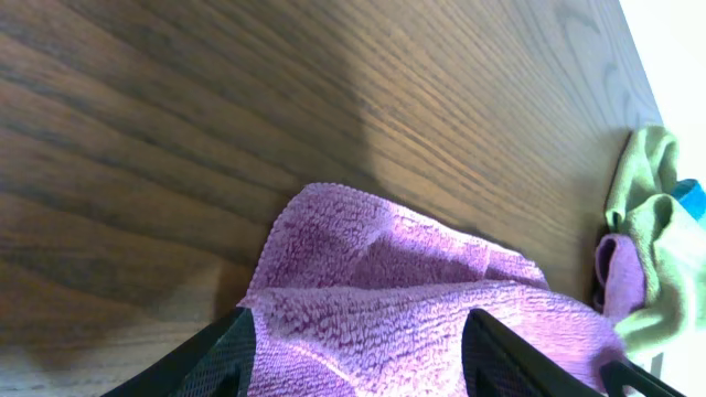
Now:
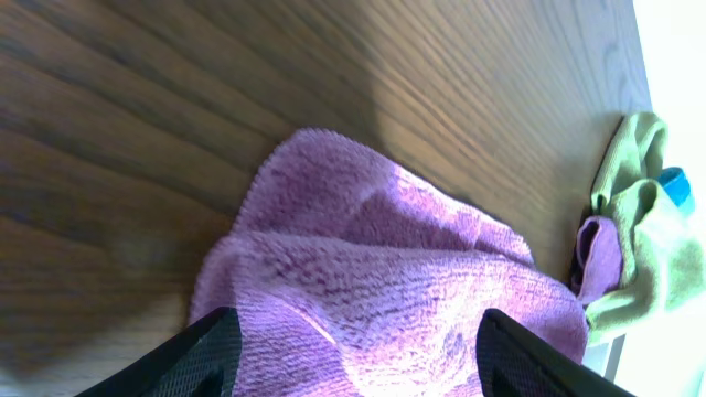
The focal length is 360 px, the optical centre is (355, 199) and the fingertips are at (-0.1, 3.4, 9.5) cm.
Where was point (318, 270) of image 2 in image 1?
[332, 326]
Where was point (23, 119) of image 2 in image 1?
[73, 200]
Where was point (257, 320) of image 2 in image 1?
[276, 363]
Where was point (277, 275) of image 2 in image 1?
[295, 332]
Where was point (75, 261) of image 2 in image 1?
[117, 319]
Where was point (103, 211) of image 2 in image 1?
[139, 272]
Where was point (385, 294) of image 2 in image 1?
[396, 340]
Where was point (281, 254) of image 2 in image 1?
[300, 312]
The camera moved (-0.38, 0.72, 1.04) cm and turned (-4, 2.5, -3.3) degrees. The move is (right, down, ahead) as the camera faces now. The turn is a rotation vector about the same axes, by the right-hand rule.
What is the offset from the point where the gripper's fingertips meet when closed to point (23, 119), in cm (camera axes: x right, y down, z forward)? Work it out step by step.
In image 1: (73, 200)
Lens distortion: small
Without the rotation = (73, 200) rotated by (4, -2.5, 3.3) degrees = (47, 157)
Disparity in y = 157 - 119 = 38 px
Pixels from centre = 157 - 199 = -42 px
Depth = (focal length * move down - pixels from centre * move ahead) / disparity = (360 * 0.72 - (-42) * 1.04) / 38 = (259.2 - (-43.68)) / 38 = 302.88 / 38 = 8.0 cm
Right of the camera ~ -7.5 cm
Down from the camera ~ -1.8 cm
Offset = (right, down, depth) - fingertips = (-7.5, -1.8, 8.0) - (-0.1, 3.4, 9.5) = (-7.4, -5.2, -1.5) cm
Between the fingers? no
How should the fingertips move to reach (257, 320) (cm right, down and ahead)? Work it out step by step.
In image 1: (276, 363)
Lens distortion: small, but the parallax is too slight for a reliable depth
Depth ~ 11.2 cm
Right of the camera = (x - centre x) * depth / focal length = (257 - 355) * 11.2 / 360 = -3.0 cm
Down from the camera = (y - centre y) * depth / focal length = (320 - 199) * 11.2 / 360 = 3.8 cm
Offset = (right, down, depth) - fingertips = (-3.0, 3.8, 11.2) - (-0.1, 3.4, 9.5) = (-2.9, 0.4, 1.7) cm
Between the fingers? maybe
